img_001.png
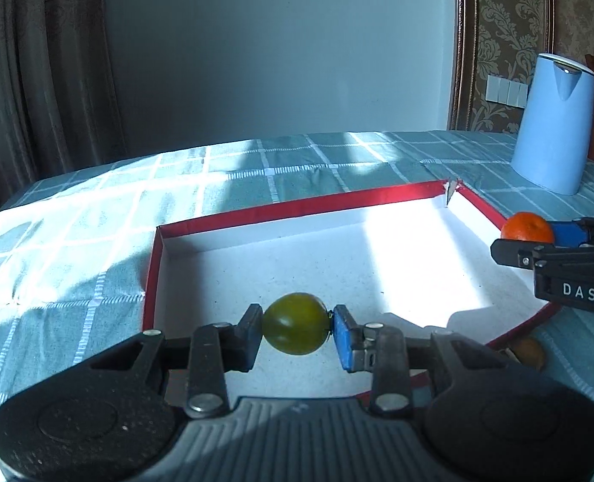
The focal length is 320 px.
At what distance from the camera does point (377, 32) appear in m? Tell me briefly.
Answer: The distance between the lens and point (377, 32) is 0.838 metres.
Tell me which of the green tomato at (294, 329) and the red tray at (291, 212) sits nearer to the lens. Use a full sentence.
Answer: Depth-wise, of the green tomato at (294, 329) and the red tray at (291, 212), the nearer is the green tomato.
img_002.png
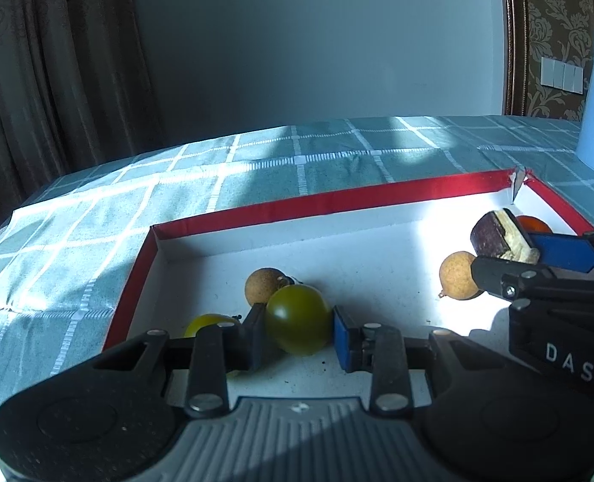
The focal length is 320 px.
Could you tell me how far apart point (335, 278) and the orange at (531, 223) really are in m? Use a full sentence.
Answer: In the real scene, point (335, 278) and the orange at (531, 223) are separated by 0.141 metres, point to point.
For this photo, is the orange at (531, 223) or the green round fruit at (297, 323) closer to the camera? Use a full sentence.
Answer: In this photo, of the orange at (531, 223) and the green round fruit at (297, 323), the one closer to the camera is the green round fruit.
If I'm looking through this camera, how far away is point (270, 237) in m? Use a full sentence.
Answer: Seen from the camera, point (270, 237) lies at a depth of 0.233 metres.
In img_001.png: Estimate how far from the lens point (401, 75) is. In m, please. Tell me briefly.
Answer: The depth of point (401, 75) is 0.913 metres.
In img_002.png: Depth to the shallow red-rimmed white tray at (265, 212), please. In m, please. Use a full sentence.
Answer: The camera's distance to the shallow red-rimmed white tray at (265, 212) comes out to 0.227 metres.
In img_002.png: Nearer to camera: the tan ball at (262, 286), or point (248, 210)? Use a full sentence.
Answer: Of the two, the tan ball at (262, 286) and point (248, 210), the one nearest the camera is the tan ball at (262, 286).
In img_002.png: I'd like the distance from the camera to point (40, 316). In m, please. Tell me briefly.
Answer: Along the camera's viewing axis, point (40, 316) is 0.193 metres out.
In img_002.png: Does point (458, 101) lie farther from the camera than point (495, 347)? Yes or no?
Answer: yes
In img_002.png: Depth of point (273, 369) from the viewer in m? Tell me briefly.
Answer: Along the camera's viewing axis, point (273, 369) is 0.154 metres out.
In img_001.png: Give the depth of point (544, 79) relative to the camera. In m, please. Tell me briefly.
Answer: Point (544, 79) lies at roughly 0.348 metres from the camera.
